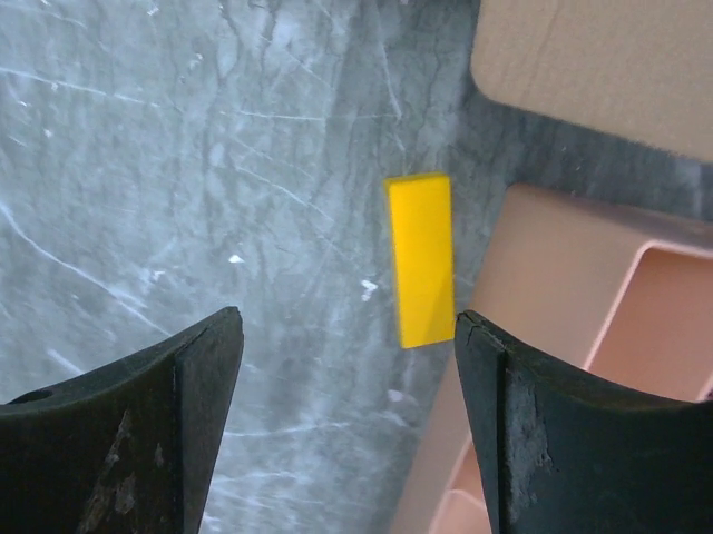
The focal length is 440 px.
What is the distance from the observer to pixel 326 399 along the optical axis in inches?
9.76

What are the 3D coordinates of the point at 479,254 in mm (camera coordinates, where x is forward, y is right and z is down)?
(230, 60, -5)

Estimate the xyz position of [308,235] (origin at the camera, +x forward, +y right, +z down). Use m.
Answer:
(0.208, -0.027, -0.014)

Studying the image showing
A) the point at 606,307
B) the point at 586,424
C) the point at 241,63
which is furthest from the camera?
the point at 241,63

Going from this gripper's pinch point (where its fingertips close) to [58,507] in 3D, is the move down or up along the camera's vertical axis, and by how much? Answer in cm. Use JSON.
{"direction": "down", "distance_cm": 1.9}

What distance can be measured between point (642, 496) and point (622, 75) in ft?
0.320

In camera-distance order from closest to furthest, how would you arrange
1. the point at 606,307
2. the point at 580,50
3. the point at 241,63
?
the point at 580,50, the point at 606,307, the point at 241,63

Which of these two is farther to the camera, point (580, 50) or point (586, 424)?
point (580, 50)

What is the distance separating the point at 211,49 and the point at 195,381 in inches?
5.16

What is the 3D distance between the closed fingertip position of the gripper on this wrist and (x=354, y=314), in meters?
0.081

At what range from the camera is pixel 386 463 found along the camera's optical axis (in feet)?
0.908

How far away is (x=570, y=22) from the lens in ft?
0.351

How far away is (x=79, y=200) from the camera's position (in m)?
0.183

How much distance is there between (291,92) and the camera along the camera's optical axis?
7.20 inches

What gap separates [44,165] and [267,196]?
0.090 meters

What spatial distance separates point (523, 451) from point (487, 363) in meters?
0.026

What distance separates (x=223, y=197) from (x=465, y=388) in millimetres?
130

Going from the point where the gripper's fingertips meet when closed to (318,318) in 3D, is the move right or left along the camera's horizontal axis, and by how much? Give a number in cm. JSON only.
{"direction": "left", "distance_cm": 2.1}

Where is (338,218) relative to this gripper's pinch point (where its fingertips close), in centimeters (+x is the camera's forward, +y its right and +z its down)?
(5.8, -1.0, -3.8)

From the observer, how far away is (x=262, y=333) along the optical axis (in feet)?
0.734

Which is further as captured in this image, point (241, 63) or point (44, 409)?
point (241, 63)

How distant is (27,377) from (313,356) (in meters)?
0.138

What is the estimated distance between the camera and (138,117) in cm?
17.5

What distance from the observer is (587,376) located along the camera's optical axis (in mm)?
86

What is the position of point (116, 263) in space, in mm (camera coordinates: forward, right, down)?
(196, -112, 0)

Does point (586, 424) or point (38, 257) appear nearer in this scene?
point (586, 424)

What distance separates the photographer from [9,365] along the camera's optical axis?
20.5cm
